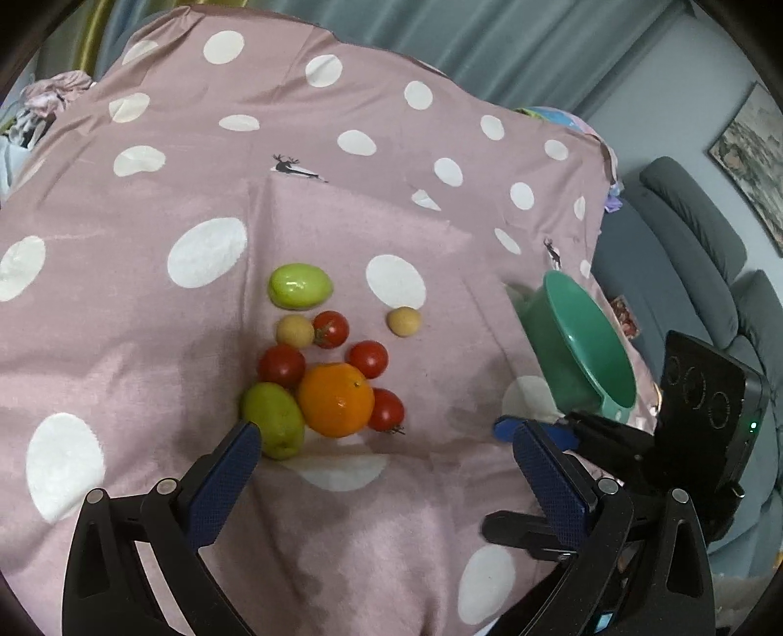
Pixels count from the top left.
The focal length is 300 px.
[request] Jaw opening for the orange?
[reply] ~0.043 meters.
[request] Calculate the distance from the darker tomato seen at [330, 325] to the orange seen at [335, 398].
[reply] ~0.065 meters.
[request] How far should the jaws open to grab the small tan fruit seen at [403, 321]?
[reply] ~0.029 meters.
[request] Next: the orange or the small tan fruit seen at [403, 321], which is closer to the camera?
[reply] The orange.
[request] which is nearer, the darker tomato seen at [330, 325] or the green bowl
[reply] The darker tomato.
